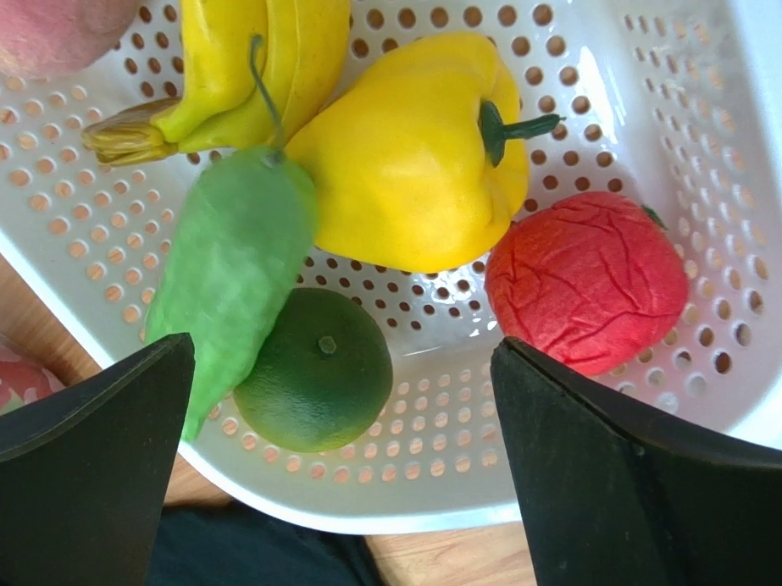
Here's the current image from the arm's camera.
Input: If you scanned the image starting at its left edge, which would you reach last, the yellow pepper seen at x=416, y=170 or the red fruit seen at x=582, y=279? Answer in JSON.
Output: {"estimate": "the red fruit"}
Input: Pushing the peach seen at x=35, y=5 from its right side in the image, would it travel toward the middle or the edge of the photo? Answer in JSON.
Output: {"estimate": "the edge"}
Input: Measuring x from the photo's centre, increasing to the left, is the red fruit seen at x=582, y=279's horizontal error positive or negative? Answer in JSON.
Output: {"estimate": "negative"}
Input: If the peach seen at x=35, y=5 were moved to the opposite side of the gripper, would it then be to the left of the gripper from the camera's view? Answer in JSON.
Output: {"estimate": "no"}
